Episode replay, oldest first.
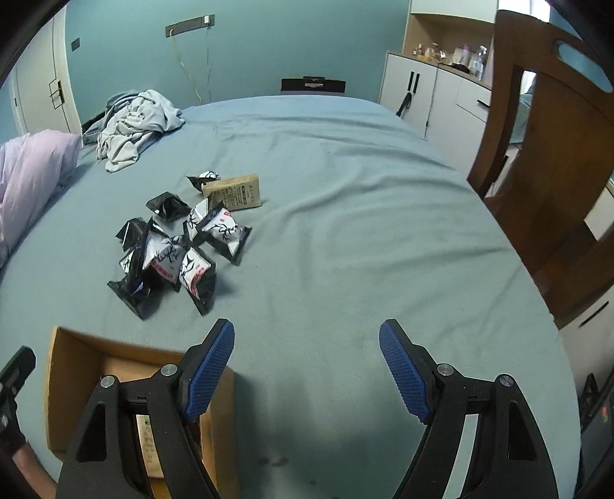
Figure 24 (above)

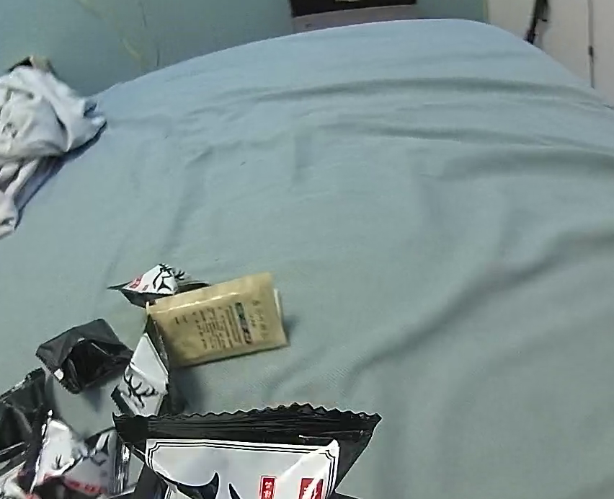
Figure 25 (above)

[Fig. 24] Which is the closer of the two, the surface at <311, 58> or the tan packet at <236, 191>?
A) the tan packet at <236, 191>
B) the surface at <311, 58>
A) the tan packet at <236, 191>
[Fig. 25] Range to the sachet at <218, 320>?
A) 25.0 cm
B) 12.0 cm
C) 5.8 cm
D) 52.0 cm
A) 25.0 cm
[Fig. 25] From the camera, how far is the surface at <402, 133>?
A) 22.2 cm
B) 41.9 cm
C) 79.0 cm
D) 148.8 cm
B) 41.9 cm
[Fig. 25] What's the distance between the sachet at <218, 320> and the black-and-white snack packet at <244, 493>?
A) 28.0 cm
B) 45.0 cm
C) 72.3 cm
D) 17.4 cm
D) 17.4 cm
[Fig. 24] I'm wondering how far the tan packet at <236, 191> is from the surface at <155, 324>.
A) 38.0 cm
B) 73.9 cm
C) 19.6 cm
C) 19.6 cm
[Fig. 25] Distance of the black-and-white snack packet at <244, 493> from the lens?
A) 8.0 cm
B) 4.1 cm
A) 8.0 cm
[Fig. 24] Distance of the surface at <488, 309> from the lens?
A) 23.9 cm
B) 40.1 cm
A) 23.9 cm
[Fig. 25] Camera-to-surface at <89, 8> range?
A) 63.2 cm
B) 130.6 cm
B) 130.6 cm
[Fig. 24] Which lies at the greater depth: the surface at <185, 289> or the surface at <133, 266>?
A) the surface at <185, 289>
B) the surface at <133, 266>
A) the surface at <185, 289>
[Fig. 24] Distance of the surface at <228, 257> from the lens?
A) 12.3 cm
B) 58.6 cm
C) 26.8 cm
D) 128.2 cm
C) 26.8 cm
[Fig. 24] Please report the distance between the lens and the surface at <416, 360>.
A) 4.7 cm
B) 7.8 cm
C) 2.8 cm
B) 7.8 cm
